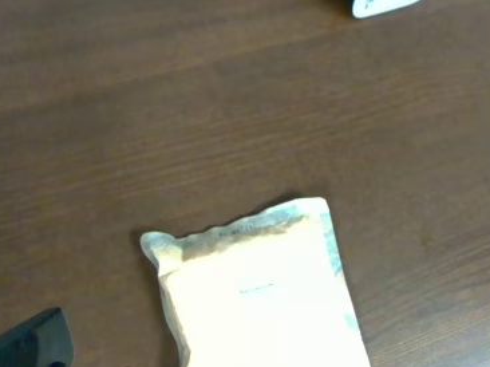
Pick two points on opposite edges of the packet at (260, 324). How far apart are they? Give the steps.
True span ≈ 13.6 cm
Edges: (177, 344), (351, 304)
Apparent span = √((351 - 177)² + (344 - 304)²) = 179 px
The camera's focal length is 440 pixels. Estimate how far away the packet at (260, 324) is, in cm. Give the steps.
Distance from the camera = focal length · true span / apparent span = 440 · 13.6 / 179 = 33.4 cm
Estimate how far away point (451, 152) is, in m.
0.41
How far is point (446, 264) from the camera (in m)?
0.38
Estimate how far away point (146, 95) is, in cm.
37.8
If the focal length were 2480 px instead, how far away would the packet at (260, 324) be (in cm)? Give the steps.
Distance from the camera = focal length · true span / apparent span = 2480 · 13.6 / 179 = 188.4 cm
